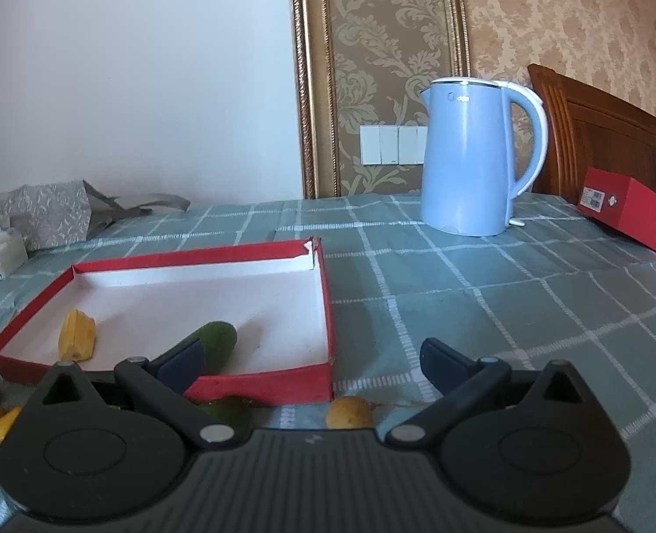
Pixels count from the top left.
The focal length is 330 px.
- How much distance separates the camera from the blue kettle at (472, 158)?
- 418 millimetres
- How much distance separates the camera from point (211, 303)?
- 303 millimetres
- How much distance separates the camera from point (566, 327)?
- 240 millimetres
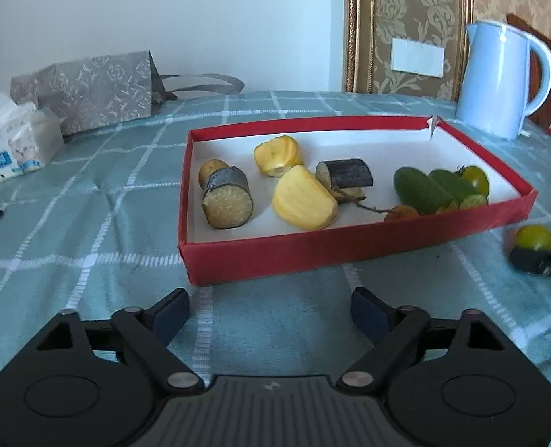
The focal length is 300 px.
- How much distance separates the camera from point (344, 252)?
- 176 millimetres
- How much distance separates the camera from the red tray at (353, 255)?
- 181 millimetres
- How much distance separates the camera from the green tomato at (475, 180)?
- 229 millimetres
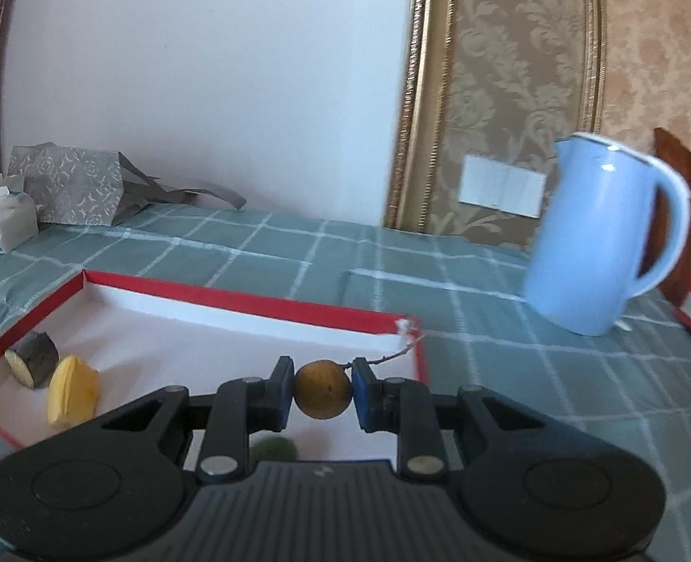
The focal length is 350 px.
- How much distance separates the camera from the red tray at (257, 305)?
- 286 millimetres
- How much distance separates the camera from the small brown round fruit at (323, 389)?
- 118 millimetres
- How much distance separates the camera from the light blue kettle at (602, 234)?
- 330 millimetres
